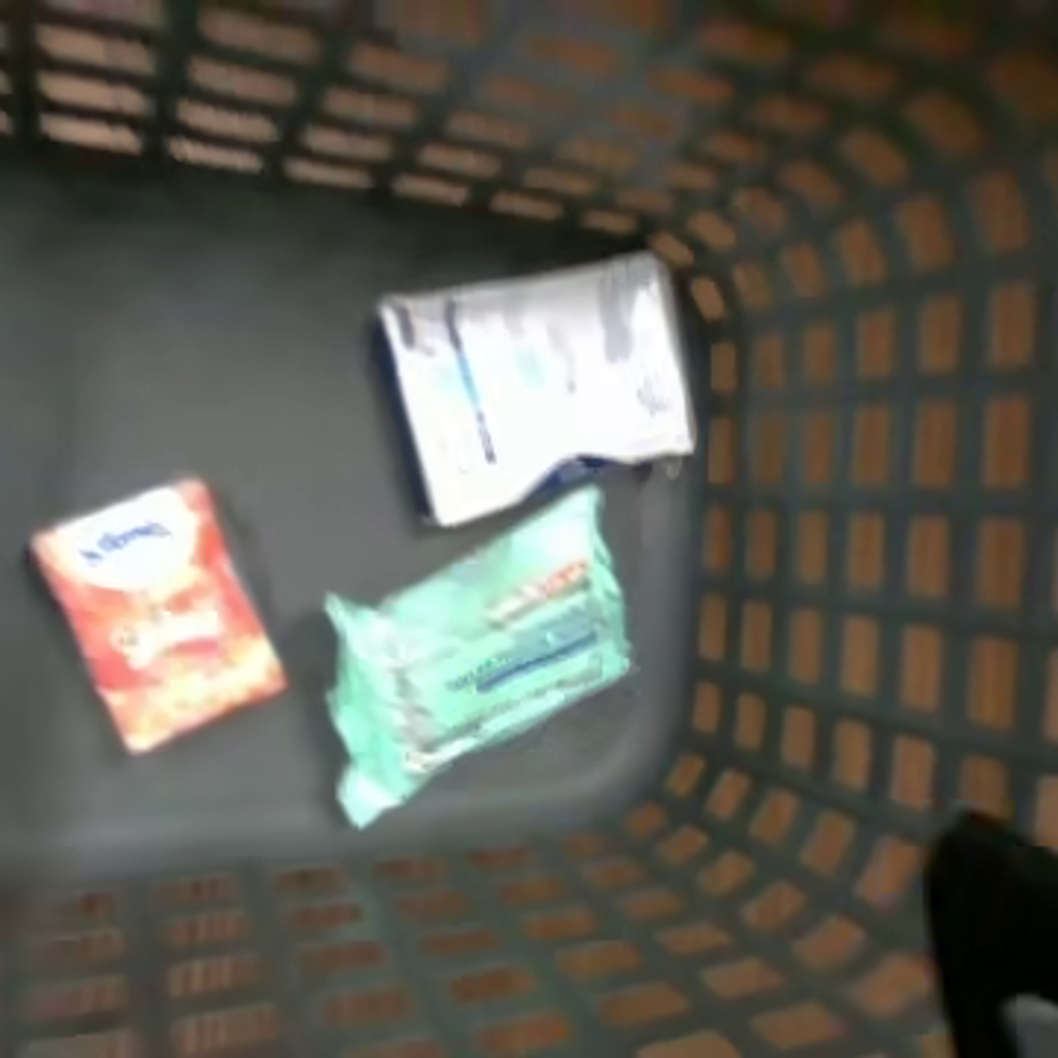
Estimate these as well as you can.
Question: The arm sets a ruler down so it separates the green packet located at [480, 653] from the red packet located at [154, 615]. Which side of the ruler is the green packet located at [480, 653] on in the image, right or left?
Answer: Right

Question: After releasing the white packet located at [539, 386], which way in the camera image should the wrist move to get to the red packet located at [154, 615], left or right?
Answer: Left

